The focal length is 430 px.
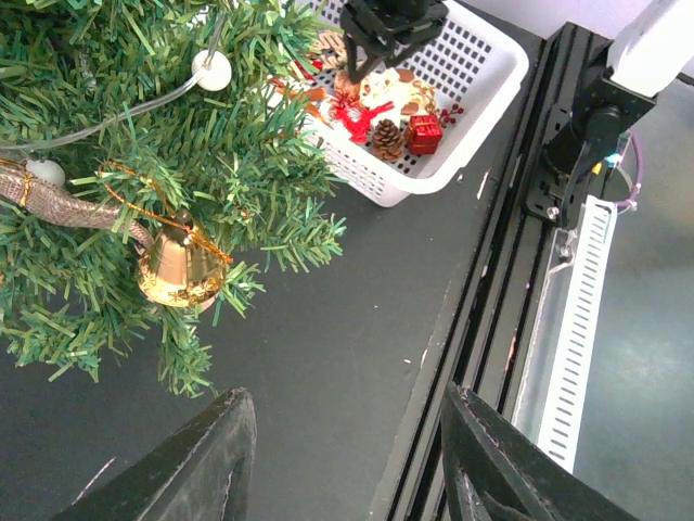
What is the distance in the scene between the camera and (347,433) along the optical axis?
387mm

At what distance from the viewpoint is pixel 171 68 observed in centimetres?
18.7

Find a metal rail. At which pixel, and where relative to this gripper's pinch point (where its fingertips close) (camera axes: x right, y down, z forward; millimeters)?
[564,293], offset (246, 1, 391)

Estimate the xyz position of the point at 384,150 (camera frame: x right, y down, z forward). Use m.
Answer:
(0.042, -0.133, 0.504)

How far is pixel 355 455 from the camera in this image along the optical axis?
1.250 ft

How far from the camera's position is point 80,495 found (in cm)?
33.2

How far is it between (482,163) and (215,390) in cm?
41.2

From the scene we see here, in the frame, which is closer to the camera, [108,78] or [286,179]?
[108,78]

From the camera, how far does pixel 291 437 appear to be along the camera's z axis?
37.7 centimetres

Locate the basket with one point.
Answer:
[477,98]

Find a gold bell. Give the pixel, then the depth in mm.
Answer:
[179,271], 168 mm

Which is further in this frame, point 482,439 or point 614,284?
point 614,284

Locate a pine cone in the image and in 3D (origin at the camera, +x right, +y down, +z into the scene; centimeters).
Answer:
[387, 139], at (4.5, -14.6, 50.2)

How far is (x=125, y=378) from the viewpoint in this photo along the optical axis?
373 mm

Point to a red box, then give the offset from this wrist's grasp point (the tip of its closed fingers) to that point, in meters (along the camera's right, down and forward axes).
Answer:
(424, 134), offset (0.087, -0.184, 0.402)

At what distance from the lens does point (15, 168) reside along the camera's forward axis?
0.529 feet

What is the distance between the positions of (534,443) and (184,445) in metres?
0.428

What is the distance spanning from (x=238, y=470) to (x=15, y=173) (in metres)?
0.151

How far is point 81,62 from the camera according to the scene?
0.186 m

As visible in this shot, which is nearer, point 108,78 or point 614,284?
point 108,78

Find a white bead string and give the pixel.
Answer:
(213, 70)

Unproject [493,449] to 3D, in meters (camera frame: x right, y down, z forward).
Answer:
(0.023, 0.029, 0.067)

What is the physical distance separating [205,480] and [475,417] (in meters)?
0.047
